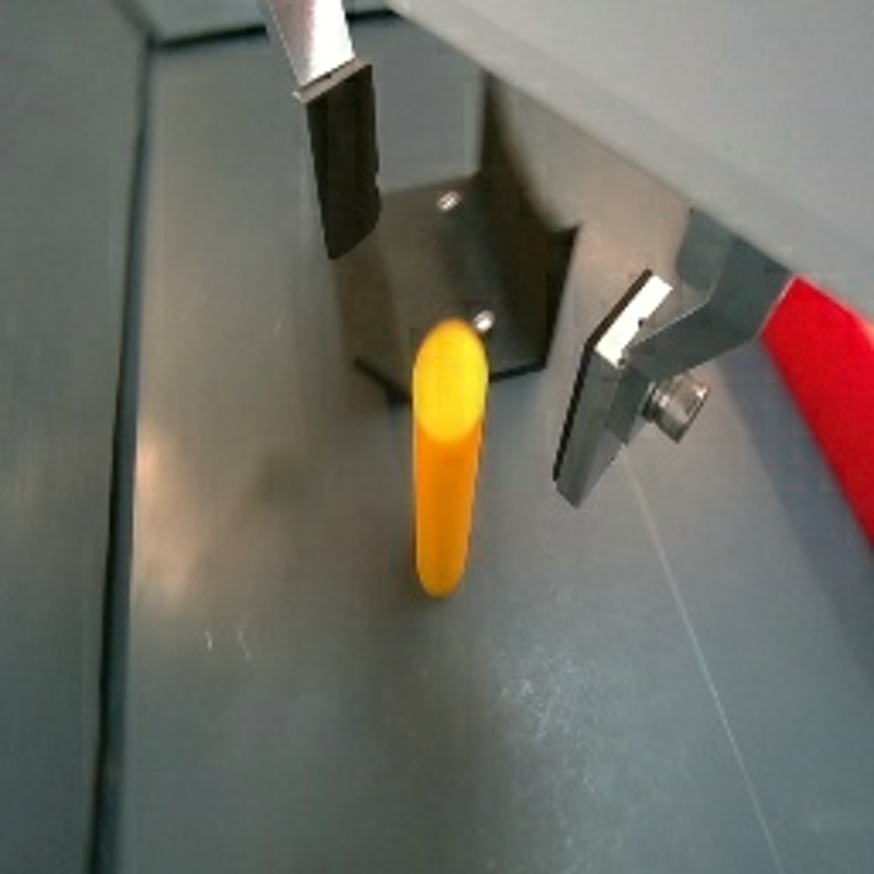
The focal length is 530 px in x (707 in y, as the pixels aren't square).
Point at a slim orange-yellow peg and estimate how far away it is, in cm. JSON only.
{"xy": [452, 377], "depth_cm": 16.3}
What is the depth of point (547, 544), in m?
0.250
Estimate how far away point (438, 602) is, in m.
0.239
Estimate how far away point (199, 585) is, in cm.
24.2
